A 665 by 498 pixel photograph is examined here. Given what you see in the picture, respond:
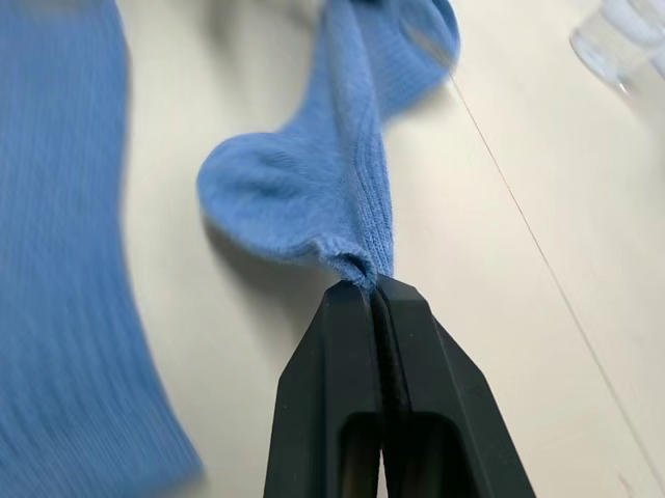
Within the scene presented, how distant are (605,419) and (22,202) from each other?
0.257 meters

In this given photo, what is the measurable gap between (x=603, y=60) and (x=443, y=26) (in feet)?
0.891

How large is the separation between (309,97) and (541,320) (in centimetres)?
15.8

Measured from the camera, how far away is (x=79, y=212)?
12.5 cm

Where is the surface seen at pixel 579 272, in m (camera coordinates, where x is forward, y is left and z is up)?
(0.235, -0.145, -0.014)

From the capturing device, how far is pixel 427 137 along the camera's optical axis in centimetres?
22.3

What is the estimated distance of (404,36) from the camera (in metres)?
0.220

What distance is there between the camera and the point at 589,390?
198 mm

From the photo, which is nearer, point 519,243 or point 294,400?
point 294,400

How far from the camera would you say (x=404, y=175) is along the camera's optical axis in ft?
0.656

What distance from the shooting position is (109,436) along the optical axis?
0.109m

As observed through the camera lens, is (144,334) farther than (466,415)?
Yes

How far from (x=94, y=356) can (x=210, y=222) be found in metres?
0.053

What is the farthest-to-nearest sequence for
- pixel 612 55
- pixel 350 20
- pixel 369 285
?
pixel 612 55, pixel 350 20, pixel 369 285

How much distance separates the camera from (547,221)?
0.239 metres

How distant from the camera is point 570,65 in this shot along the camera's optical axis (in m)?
0.375

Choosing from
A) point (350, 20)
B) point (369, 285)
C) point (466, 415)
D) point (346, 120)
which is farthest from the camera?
point (350, 20)

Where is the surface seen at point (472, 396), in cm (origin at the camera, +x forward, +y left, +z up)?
(6.3, -2.2, -2.3)

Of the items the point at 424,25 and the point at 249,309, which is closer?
the point at 249,309

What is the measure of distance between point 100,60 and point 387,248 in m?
0.124

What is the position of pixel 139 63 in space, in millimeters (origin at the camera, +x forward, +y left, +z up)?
(155, 74, 71)

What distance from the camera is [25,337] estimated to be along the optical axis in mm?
110

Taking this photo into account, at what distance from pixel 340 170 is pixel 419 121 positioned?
95 mm
